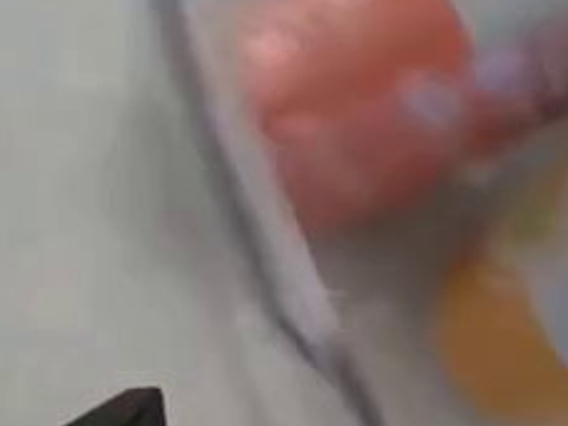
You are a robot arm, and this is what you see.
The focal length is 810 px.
Q1. Checking: how far is the surface at (193, 120) from my camera right now?
(a) 54.0 centimetres (b) 83.9 centimetres (c) 22.4 centimetres (d) 34.8 centimetres
A1. c

Q2. Find the distance between the surface at (200, 364) and the camera.
(a) 20.0 centimetres (b) 28.5 centimetres (c) 14.0 centimetres (d) 9.8 centimetres
A2. a

Q3. How far away from the viewer does the surface at (255, 332) sit?
(a) 56.6 centimetres (b) 34.2 centimetres (c) 20.6 centimetres (d) 12.4 centimetres
A3. c

Q4. Say the depth of the surface at (347, 419).
(a) 5.3 centimetres (b) 20.3 centimetres (c) 10.4 centimetres
A4. b

Q5. The surface at (397, 282) is how far from the camera?
(a) 10.1 centimetres (b) 21.9 centimetres
A5. b

